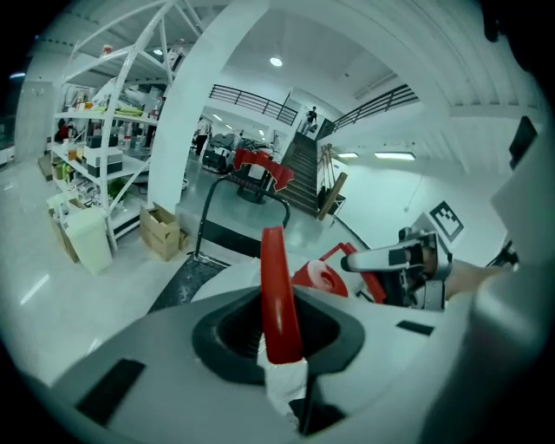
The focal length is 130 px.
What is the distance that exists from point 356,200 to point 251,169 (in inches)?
129.66

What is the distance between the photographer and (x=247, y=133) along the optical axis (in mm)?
6447

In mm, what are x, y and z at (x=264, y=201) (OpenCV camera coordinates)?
(-206, -391, 2547)

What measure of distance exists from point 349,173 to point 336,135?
4.973 ft

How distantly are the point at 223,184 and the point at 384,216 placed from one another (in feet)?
12.180

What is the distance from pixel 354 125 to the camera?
284.0 centimetres

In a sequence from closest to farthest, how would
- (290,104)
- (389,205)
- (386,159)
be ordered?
(389,205), (386,159), (290,104)

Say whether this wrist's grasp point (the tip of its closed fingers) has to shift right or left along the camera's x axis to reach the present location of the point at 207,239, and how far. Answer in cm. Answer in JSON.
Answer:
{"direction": "left", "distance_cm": 45.4}

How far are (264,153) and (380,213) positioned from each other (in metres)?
3.035

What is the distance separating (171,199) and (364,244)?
3840 millimetres

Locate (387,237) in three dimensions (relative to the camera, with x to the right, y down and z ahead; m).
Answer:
(2.479, 0.351, 2.364)

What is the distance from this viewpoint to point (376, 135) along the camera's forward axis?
7.242 feet

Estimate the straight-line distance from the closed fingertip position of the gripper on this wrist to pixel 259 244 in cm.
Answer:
73.4

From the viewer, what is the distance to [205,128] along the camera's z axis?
4.105 metres

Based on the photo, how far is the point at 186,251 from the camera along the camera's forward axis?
106.3 centimetres

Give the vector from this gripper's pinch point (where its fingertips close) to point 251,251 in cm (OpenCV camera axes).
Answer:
(-16.2, 14.8, 72.9)

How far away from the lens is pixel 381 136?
2.152 m

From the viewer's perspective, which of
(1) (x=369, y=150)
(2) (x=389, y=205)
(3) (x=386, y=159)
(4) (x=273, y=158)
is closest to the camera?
(4) (x=273, y=158)

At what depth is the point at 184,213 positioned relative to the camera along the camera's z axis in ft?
3.769

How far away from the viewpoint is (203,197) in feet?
5.332

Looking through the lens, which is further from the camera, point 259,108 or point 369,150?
point 259,108

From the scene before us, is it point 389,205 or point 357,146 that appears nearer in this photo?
point 389,205

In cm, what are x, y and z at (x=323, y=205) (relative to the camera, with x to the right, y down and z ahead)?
(117.1, -40.1, 308.1)

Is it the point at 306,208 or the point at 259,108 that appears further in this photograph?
the point at 259,108

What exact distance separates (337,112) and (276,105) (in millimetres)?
3388

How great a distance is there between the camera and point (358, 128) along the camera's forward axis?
8.581 feet

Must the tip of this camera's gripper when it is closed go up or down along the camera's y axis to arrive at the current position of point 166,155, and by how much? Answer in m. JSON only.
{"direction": "up", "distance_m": 0.583}
